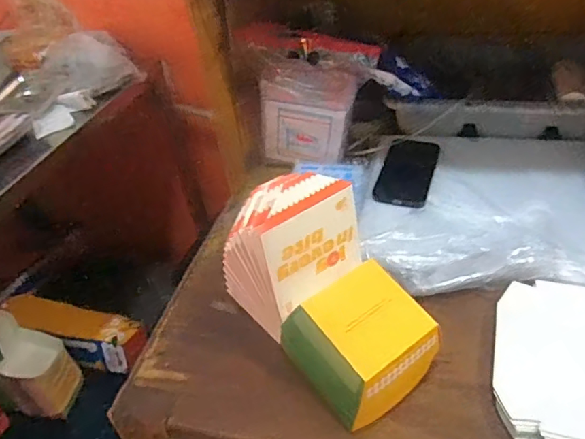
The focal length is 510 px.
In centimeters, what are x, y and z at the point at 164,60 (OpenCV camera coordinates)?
(-29.9, -37.2, 120.6)

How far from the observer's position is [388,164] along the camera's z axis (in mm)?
759

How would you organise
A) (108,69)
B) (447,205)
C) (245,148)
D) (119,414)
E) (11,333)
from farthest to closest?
(11,333)
(108,69)
(245,148)
(447,205)
(119,414)

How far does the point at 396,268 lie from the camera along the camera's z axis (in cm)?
59.5

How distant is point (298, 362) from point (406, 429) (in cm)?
11.9

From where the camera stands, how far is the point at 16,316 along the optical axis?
1.158 metres

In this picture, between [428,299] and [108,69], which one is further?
[108,69]

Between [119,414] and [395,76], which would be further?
[395,76]

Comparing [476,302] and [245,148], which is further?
[245,148]

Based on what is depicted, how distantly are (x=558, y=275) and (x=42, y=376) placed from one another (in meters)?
1.102

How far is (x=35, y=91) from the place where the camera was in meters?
1.025

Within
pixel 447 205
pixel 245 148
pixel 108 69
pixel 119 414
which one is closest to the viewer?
pixel 119 414

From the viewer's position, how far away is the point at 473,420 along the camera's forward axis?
47.9 cm

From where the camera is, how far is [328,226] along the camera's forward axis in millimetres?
489

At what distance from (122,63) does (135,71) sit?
1.09 inches

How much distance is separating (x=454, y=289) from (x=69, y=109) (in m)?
0.770

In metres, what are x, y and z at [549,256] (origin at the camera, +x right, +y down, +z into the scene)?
(0.292, 0.042, 0.575)

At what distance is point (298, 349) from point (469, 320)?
192 millimetres

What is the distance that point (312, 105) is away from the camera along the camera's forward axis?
2.298 feet

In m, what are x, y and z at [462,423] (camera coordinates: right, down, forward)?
(0.159, 0.190, 0.480)

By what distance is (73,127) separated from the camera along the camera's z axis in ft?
3.079

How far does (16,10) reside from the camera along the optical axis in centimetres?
113.9

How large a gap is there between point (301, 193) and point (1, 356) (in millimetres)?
956
